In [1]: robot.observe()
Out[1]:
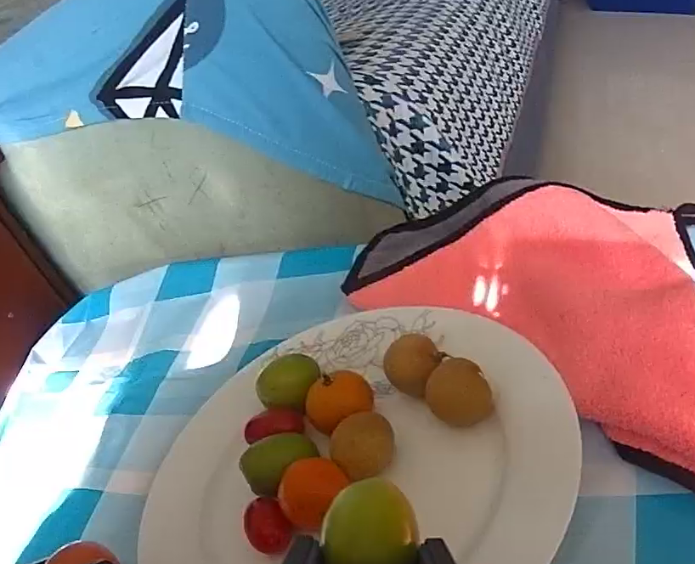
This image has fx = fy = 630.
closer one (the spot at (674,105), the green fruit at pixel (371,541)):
green fruit at pixel (371,541)
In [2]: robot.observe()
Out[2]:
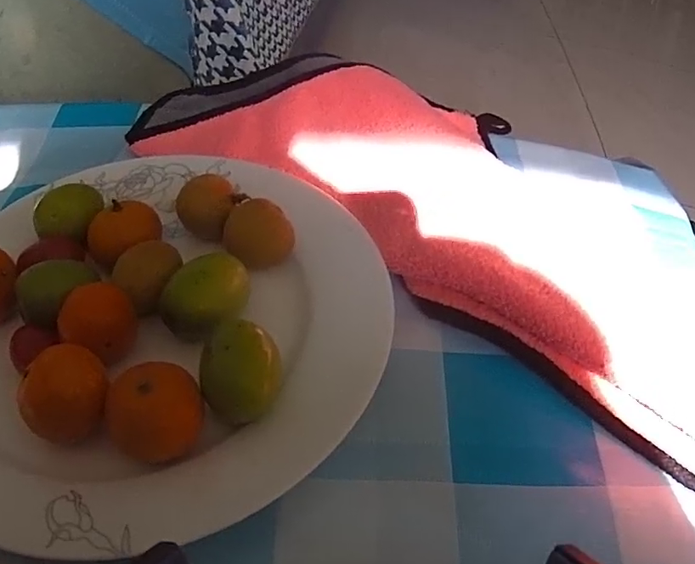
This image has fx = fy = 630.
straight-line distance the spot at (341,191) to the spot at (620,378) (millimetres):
144
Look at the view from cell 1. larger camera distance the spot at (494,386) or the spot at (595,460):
spot at (494,386)
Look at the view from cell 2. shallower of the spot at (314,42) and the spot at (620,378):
spot at (620,378)
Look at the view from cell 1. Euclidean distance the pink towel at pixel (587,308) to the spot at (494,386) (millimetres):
54
